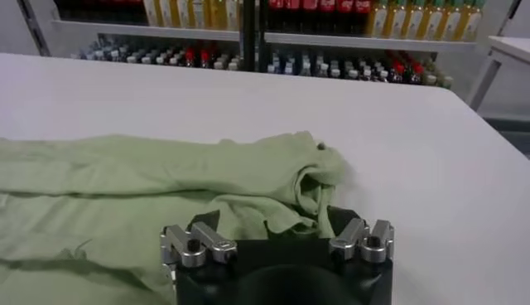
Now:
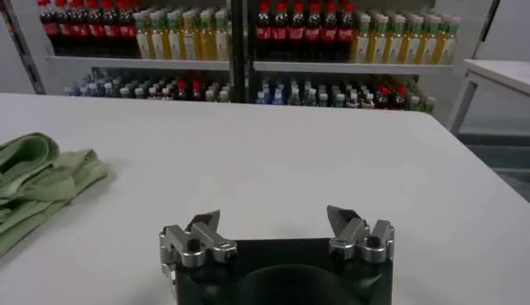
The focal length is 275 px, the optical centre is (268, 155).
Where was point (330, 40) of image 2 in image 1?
[346, 11]
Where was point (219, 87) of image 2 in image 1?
[228, 59]
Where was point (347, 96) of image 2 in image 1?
[360, 73]
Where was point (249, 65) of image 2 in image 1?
[260, 36]
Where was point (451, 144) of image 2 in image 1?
[472, 122]
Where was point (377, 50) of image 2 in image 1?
[395, 24]
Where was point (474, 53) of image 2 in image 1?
[500, 30]
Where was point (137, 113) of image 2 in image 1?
[144, 79]
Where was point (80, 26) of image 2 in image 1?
out of view
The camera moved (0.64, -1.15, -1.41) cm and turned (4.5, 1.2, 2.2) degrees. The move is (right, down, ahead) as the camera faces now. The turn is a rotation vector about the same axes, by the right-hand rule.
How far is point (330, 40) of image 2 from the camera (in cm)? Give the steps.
Same point in image 1: (346, 11)
Lens distortion: small
Corrected for the turn = (346, 11) rotated by (-4.5, -1.2, -2.2) degrees = (332, 36)
Shift in y = 36 - 40 = -4 px, too small to triangulate
Estimated depth ≈ 117.6 cm
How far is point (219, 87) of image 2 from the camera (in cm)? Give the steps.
Same point in image 1: (228, 59)
Lens distortion: small
Corrected for the turn = (228, 59) rotated by (-4.5, -1.2, -2.2) degrees = (220, 84)
Shift in y = 84 - 87 = -3 px, too small to triangulate
Estimated depth ≈ 139.6 cm
